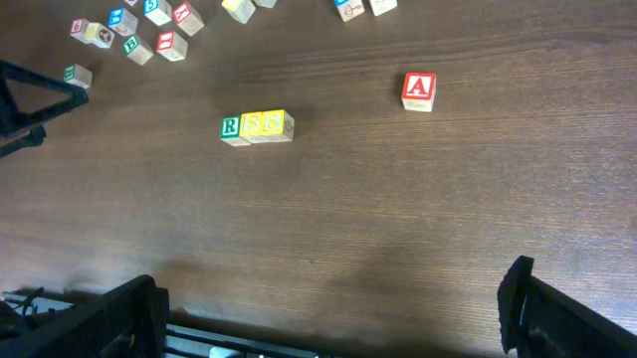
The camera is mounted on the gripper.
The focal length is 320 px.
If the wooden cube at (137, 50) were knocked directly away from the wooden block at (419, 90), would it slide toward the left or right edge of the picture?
left

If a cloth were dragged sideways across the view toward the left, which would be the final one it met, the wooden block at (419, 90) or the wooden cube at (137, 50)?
the wooden cube

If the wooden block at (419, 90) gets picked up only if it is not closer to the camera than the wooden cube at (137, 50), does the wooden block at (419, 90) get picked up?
no

